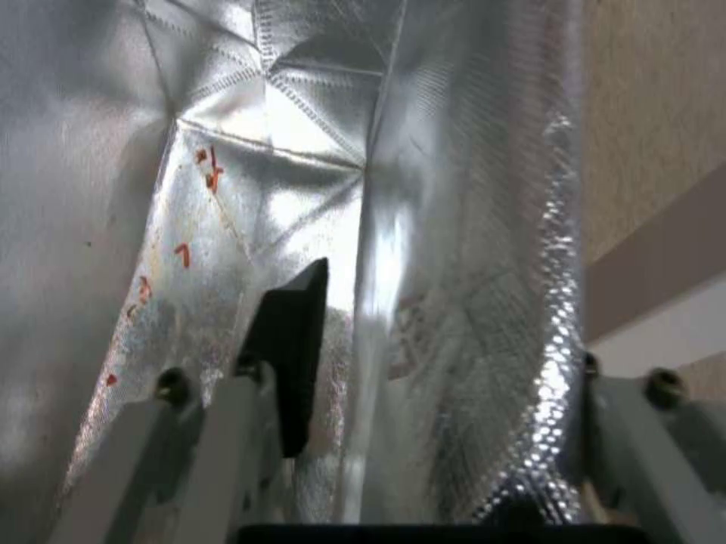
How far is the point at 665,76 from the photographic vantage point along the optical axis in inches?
20.06

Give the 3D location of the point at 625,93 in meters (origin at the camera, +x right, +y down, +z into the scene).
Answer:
(0.350, -0.184, 0.482)

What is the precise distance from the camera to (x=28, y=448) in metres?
0.25

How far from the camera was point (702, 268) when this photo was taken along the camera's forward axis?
0.397 ft

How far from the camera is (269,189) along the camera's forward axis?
0.35 m

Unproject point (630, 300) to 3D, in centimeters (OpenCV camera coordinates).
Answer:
(10.9, 0.7, 14.8)

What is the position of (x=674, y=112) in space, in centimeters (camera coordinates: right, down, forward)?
(42.3, -16.8, 48.9)

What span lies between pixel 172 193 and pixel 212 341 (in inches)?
4.59

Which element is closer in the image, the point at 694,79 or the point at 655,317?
the point at 655,317

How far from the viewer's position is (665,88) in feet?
1.65

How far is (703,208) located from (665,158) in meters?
0.43

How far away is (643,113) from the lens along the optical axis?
1.565 feet

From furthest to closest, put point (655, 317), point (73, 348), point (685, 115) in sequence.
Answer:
1. point (685, 115)
2. point (73, 348)
3. point (655, 317)

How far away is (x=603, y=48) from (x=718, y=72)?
19.6cm

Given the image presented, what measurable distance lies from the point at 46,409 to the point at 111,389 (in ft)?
0.13

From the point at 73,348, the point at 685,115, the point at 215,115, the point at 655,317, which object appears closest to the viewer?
the point at 655,317

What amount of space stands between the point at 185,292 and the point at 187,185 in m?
0.08

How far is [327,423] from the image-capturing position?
298 mm

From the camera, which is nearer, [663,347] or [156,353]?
[663,347]

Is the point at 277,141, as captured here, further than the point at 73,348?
Yes

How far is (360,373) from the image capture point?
30.5 centimetres

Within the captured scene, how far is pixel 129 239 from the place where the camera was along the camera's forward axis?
1.030ft

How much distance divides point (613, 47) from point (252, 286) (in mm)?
548
